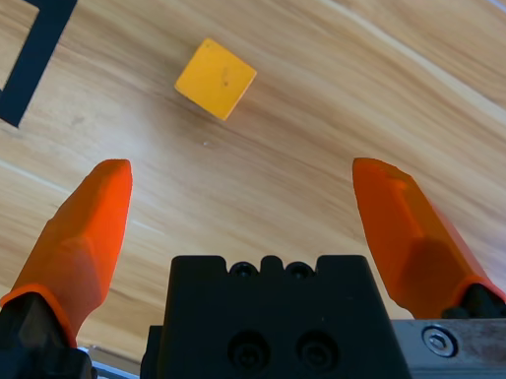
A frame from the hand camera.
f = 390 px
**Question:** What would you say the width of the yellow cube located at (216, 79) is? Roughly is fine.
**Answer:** 4 cm or so.

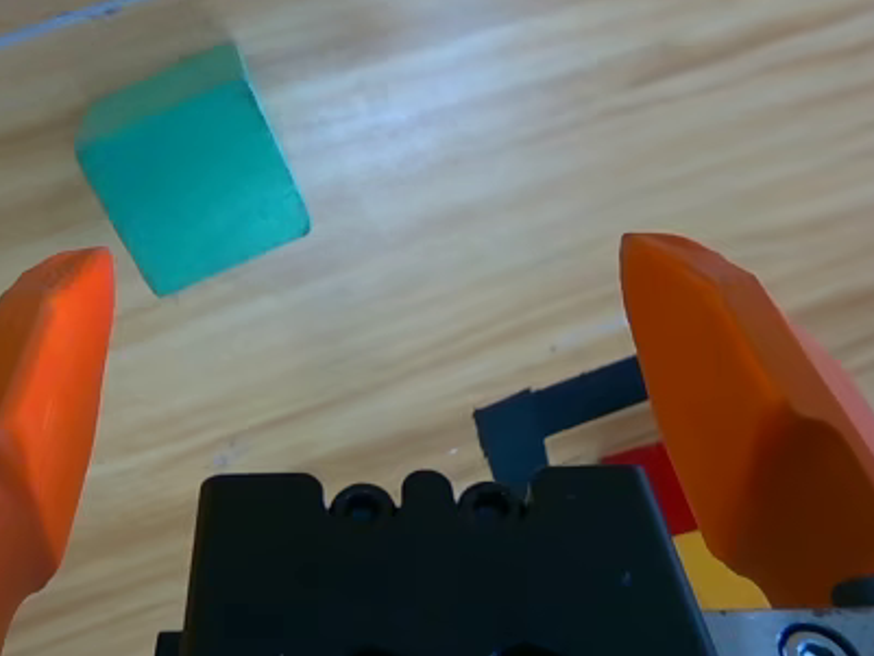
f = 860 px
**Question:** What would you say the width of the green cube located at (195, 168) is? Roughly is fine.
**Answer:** 4 cm or so.

